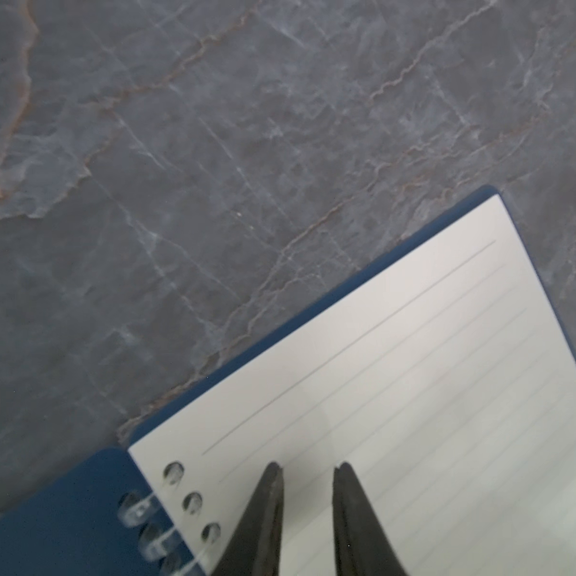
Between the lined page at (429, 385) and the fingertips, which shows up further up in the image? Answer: the lined page at (429, 385)
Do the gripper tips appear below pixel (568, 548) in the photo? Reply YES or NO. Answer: NO
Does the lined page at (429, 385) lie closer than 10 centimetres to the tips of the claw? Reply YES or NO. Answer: YES
